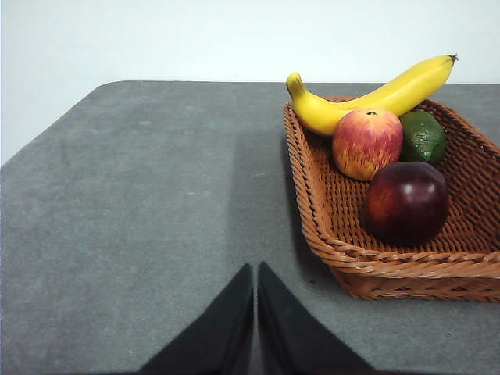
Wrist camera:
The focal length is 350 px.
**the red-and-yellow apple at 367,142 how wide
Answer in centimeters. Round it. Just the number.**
7

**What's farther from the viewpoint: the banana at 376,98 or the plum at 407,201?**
banana

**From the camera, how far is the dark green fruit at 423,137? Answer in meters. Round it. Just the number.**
0.36

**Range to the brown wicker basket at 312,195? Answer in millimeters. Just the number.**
259

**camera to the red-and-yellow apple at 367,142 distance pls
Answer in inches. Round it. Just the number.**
13

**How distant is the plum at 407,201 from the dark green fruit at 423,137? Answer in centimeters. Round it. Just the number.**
13

